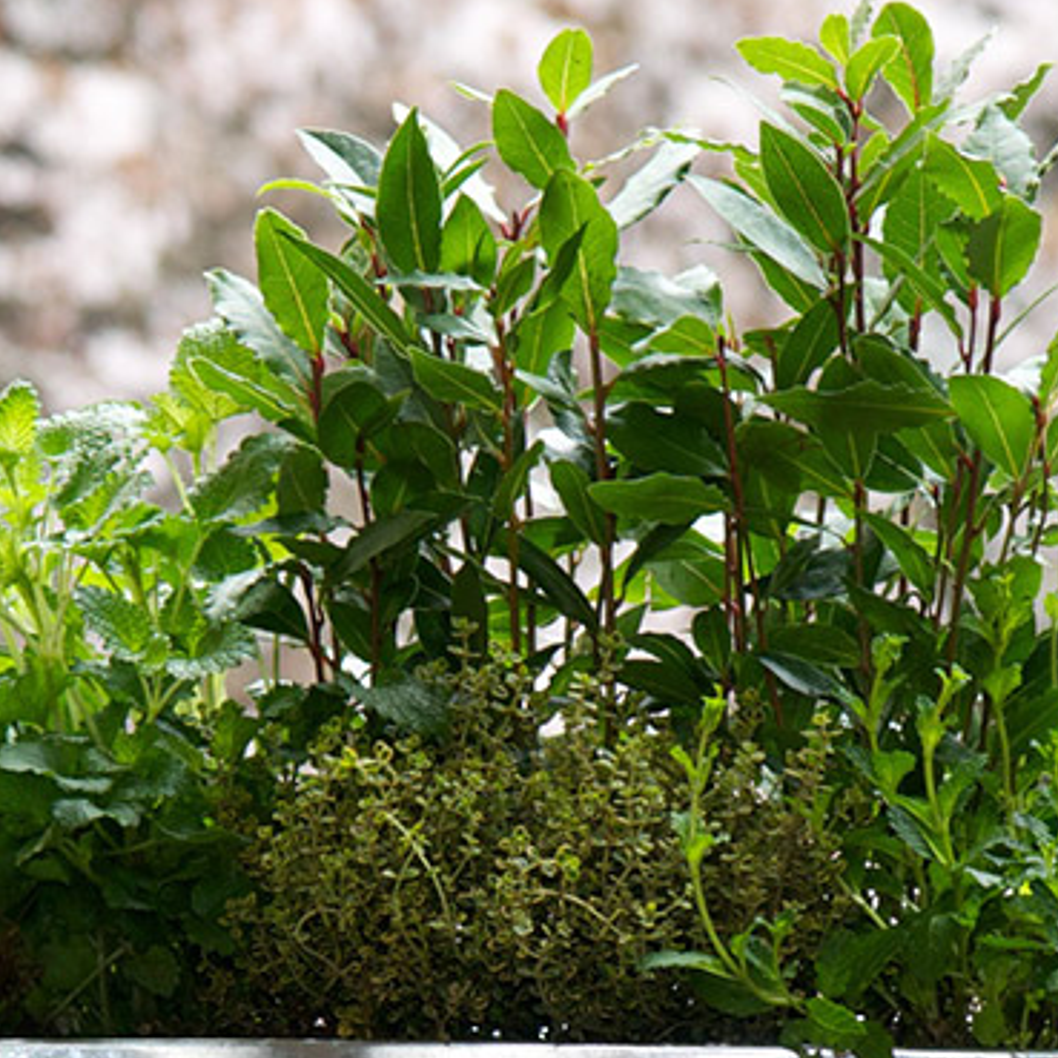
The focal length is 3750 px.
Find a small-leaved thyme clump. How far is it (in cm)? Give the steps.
Location: (517, 875)
Edges: (230, 916), (832, 835)
Apparent size = sqrt((832 - 230)^2 + (916 - 835)^2) = 607 px
Actual size: about 19.7 cm
Distance from the camera = focal length * actual size / apparent size = 3750 * 19.7 / 607 = 121.7 cm
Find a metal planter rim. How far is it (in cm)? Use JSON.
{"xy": [454, 1056], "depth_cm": 116.3}
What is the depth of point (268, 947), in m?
1.22
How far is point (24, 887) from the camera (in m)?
1.24
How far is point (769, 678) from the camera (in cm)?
127.0
